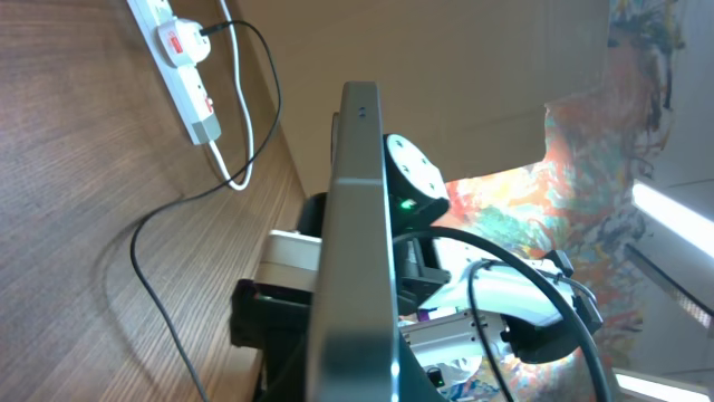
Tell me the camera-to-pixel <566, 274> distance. around 406 mm
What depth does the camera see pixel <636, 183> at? around 2624 mm
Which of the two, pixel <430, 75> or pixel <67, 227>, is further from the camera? pixel <430, 75>
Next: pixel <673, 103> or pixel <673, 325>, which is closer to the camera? pixel <673, 103>
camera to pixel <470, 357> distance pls around 471 mm
